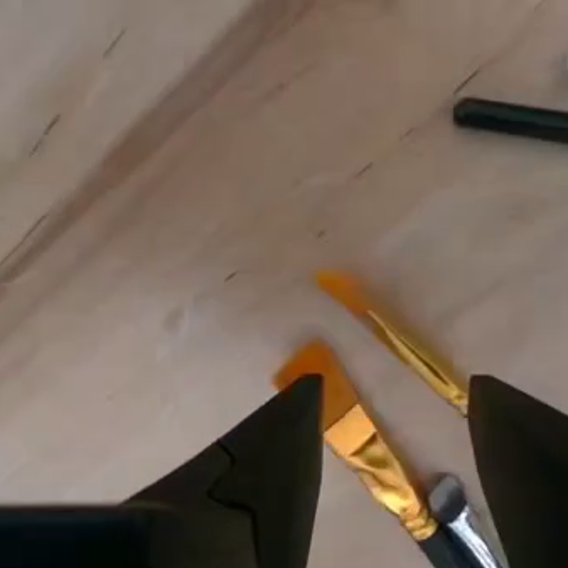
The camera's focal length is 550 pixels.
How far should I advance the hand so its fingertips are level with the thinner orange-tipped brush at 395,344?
I'd say 9 mm.

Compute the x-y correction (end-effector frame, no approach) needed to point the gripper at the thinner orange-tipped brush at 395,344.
1 mm left and 9 mm up should do it.

